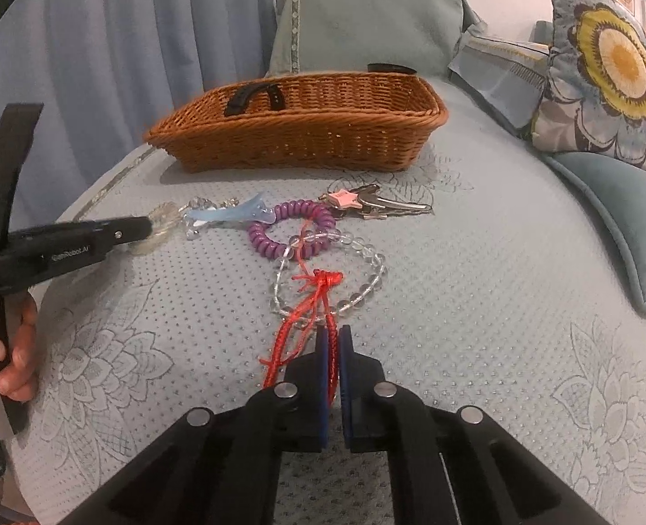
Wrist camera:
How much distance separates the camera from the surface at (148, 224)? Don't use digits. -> Nineteen centimetres.
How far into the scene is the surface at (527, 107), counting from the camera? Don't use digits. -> Thirty-four centimetres.
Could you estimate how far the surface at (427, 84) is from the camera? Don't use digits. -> Twenty-five centimetres.
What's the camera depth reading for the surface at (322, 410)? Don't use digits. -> Seven centimetres.
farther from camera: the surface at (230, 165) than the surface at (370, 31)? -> No.
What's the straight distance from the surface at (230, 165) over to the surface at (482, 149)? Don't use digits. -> Thirty centimetres.
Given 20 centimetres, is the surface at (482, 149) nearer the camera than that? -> No.
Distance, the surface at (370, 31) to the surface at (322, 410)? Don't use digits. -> One hundred twenty-three centimetres.
